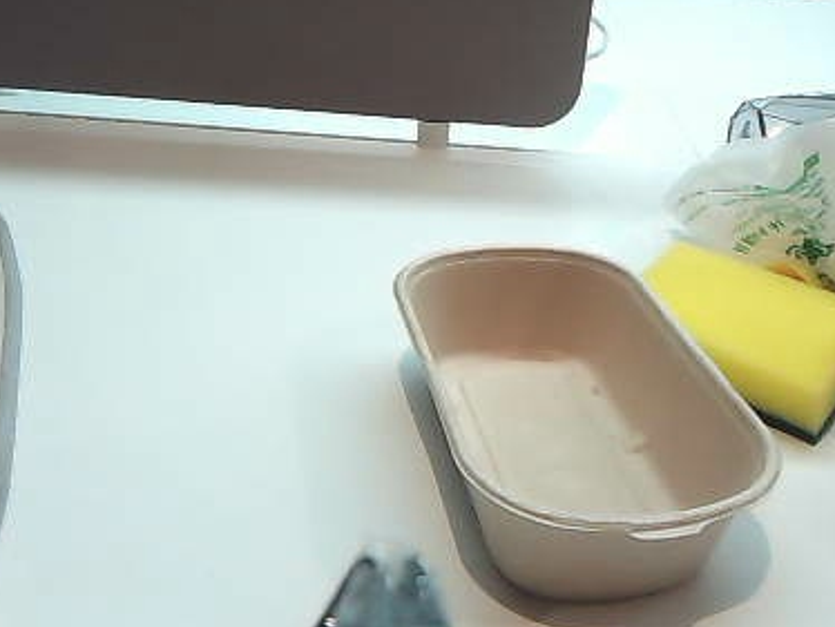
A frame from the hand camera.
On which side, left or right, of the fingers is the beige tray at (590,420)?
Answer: right
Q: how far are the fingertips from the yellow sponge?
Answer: 37.7 cm
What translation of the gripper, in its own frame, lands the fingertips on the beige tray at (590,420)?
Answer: 5.2 cm to the right; 22.9 cm down; 25.2 cm forward
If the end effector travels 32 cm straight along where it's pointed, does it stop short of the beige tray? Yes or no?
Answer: no
